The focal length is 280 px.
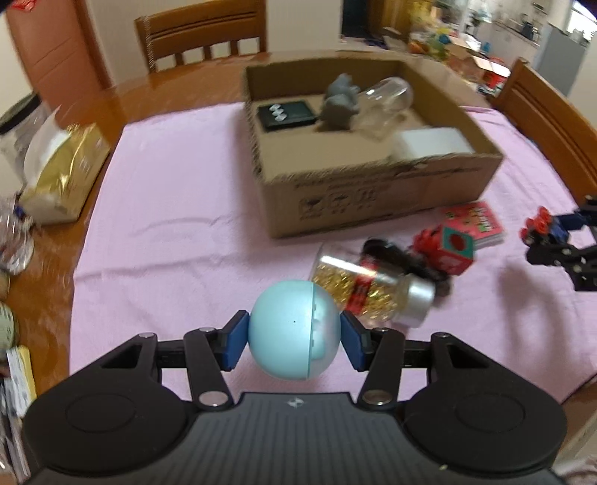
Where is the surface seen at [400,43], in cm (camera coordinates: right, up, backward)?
(135.1, 267.8, -264.5)

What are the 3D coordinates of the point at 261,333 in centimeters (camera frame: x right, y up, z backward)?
(-1.7, -4.0, -13.1)

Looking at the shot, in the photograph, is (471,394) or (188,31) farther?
(188,31)

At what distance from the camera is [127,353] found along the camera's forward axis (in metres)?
0.080

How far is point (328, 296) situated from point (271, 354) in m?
0.042

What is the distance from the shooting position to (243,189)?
0.286m

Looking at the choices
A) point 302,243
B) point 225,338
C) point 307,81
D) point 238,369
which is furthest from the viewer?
point 307,81

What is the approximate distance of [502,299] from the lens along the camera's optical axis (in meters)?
0.223

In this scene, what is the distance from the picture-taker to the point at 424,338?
0.685ft

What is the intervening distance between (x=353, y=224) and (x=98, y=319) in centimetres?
26.5

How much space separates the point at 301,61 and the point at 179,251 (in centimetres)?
30.2

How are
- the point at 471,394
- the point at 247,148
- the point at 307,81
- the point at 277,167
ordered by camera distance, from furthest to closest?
the point at 307,81
the point at 247,148
the point at 277,167
the point at 471,394

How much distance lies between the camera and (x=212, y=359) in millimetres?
80

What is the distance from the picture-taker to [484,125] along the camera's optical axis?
378mm

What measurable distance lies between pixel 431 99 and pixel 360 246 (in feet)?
0.812

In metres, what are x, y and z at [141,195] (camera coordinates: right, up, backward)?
(-0.179, 0.065, -0.285)

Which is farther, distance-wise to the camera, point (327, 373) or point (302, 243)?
point (302, 243)

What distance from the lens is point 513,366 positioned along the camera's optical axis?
0.616 ft

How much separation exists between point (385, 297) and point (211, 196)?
0.201 meters

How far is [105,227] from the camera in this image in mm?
264

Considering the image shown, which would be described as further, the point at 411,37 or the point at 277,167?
the point at 411,37

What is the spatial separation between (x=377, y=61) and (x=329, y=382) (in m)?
0.426

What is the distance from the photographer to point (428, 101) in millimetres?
316
